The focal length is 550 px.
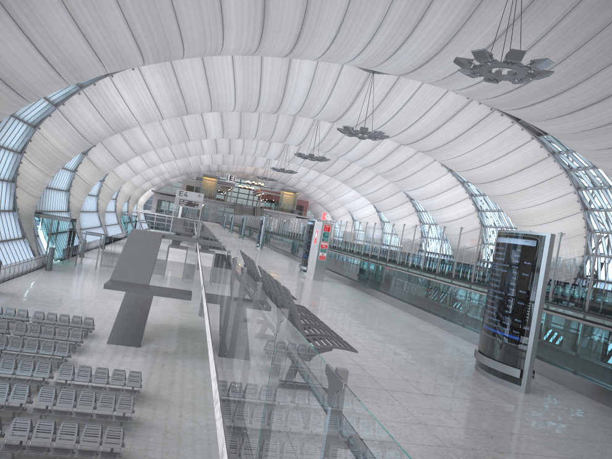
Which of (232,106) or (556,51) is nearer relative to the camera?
(556,51)

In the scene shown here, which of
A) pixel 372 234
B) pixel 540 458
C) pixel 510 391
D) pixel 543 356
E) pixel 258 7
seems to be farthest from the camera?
pixel 258 7

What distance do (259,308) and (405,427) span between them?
2.06m

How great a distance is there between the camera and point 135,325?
26.3 metres

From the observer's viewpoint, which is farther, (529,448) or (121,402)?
(121,402)

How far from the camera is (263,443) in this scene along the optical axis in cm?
234

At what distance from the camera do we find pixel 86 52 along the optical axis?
2618 cm

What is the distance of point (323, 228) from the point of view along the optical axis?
16.9 m

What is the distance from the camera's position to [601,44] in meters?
27.0

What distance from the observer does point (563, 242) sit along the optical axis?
10.1 meters

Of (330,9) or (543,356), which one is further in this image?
(330,9)

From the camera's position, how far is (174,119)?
195ft

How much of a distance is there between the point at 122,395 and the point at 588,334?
13.0 meters

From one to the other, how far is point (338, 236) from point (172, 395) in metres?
10.3

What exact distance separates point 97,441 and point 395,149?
54.4 metres

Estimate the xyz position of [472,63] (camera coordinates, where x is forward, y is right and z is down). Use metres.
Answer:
(22.28, 6.78, -6.75)

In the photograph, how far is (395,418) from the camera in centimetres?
463

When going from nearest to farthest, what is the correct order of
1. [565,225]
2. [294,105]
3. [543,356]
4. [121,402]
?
[543,356]
[121,402]
[294,105]
[565,225]

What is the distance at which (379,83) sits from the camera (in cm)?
4307

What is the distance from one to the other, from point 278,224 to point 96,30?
71.8 feet

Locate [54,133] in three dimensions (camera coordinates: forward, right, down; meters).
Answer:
(41.58, -19.05, -7.29)

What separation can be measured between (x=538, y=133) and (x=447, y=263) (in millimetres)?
35079

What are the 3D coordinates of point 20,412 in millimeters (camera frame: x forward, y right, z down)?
(15559, -8106, 5197)
